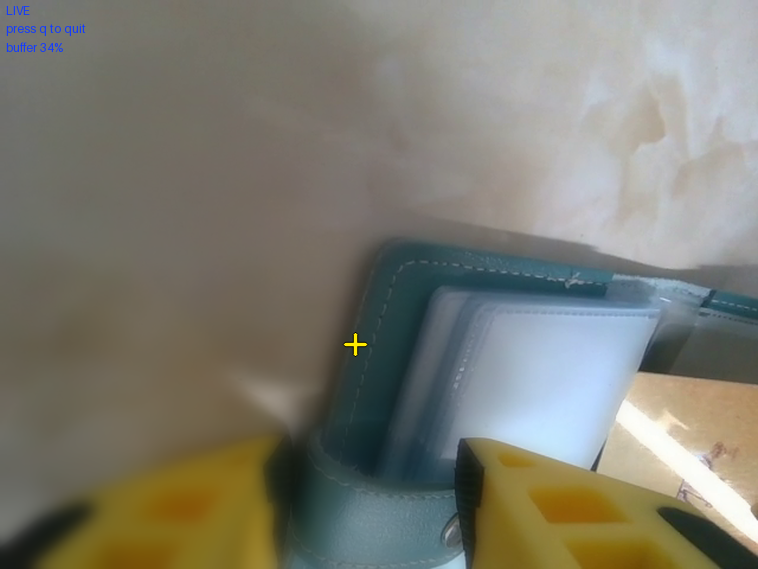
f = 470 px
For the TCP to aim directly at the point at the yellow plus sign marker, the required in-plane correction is zero inches to the left and one inch up.
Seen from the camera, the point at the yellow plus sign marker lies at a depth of three inches.
